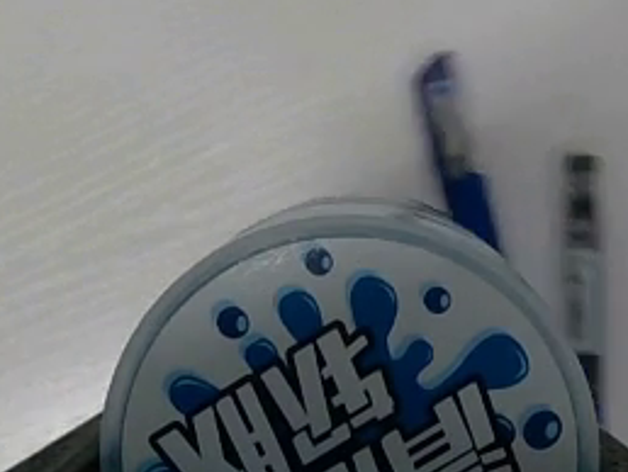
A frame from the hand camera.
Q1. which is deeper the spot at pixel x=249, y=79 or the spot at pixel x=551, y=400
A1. The spot at pixel x=249, y=79

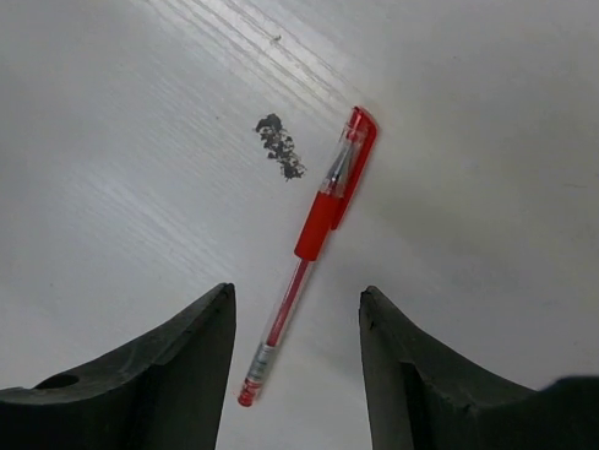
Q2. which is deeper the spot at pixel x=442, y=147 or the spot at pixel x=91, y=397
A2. The spot at pixel x=442, y=147

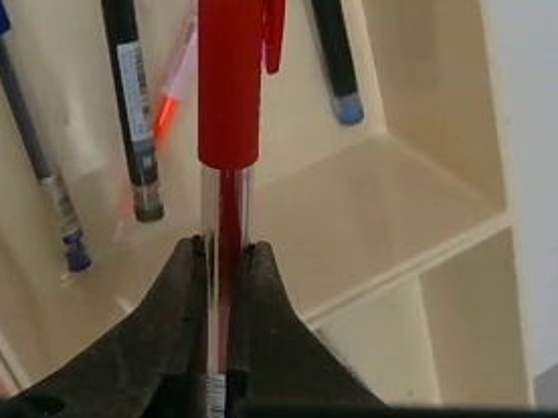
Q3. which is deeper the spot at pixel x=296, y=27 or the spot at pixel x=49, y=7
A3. The spot at pixel x=296, y=27

